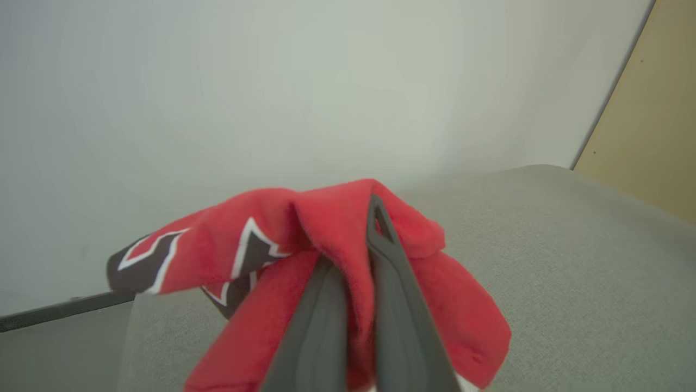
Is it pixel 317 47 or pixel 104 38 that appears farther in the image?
pixel 317 47

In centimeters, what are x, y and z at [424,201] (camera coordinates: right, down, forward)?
(14.7, -3.1, 53.5)

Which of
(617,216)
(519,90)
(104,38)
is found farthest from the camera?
(519,90)

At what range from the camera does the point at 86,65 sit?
1.456 feet

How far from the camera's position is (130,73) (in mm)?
474

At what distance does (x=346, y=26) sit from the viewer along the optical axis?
22.20 inches

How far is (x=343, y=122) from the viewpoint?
67.8 centimetres

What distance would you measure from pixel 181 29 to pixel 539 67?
949mm

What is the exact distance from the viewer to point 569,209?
543mm

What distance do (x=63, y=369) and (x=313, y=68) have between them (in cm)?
90.7

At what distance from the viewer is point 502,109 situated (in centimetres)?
84.3

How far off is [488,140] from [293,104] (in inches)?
25.51

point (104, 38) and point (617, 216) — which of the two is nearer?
point (104, 38)

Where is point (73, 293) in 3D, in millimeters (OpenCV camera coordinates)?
(-685, 188, 641)

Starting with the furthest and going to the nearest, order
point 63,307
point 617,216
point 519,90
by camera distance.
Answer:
point 519,90, point 63,307, point 617,216

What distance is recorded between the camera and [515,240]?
1.492 feet

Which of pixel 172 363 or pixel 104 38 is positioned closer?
pixel 172 363

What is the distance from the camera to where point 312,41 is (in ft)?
1.82

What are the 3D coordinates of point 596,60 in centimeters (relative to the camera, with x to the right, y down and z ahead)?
(83.4, -53.3, 88.7)

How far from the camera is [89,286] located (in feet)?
2.14

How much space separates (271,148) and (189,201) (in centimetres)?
23.3

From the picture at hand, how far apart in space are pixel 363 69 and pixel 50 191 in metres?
0.70

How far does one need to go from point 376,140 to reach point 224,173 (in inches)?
15.58
